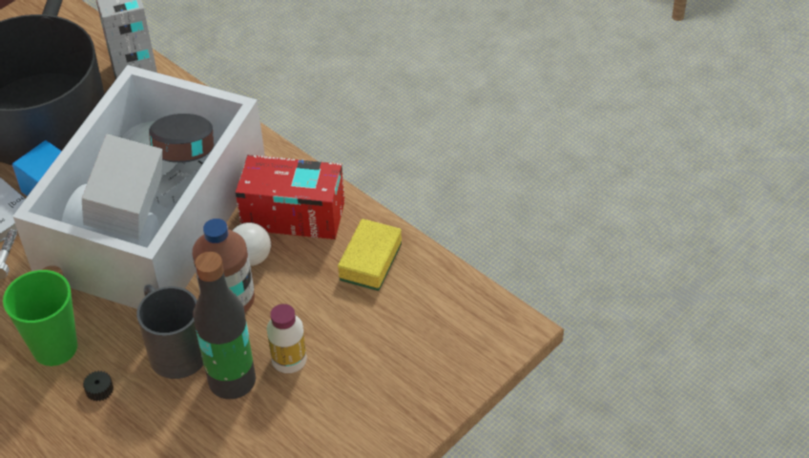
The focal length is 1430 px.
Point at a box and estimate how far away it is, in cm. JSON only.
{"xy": [126, 34], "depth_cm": 201.9}
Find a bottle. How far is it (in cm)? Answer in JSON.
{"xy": [286, 340], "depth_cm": 174.3}
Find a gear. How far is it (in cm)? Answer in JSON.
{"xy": [98, 385], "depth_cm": 176.6}
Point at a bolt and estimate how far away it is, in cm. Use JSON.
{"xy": [6, 253], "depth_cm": 190.9}
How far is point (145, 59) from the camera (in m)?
2.063
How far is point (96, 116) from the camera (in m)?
1.930
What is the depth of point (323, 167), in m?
1.918
